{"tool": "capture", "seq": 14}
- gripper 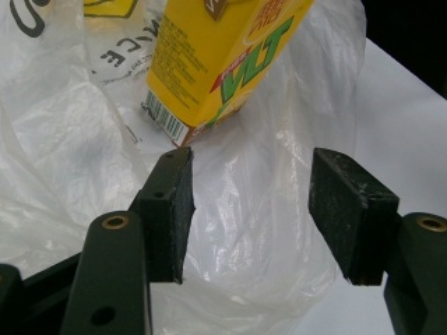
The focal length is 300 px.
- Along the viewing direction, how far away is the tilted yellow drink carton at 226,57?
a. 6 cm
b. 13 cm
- b.
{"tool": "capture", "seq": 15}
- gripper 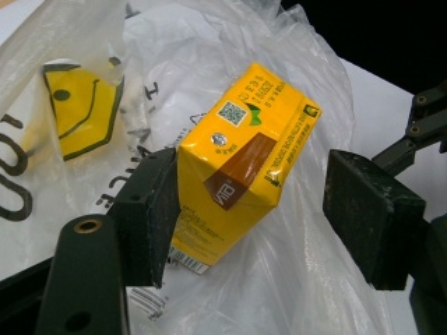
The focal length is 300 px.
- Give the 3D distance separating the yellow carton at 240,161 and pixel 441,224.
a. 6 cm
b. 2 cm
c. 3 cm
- a.
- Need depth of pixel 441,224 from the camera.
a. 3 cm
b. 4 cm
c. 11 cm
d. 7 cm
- d.
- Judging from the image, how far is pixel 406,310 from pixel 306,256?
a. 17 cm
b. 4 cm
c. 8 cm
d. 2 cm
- c.
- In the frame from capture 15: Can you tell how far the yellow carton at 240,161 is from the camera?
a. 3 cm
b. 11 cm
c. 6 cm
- b.
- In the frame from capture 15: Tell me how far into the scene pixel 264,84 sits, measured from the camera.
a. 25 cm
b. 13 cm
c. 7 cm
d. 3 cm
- b.
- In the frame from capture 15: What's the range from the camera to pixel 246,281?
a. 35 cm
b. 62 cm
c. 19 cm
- c.
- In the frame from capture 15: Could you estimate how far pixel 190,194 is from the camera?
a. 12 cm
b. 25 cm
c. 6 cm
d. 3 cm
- a.
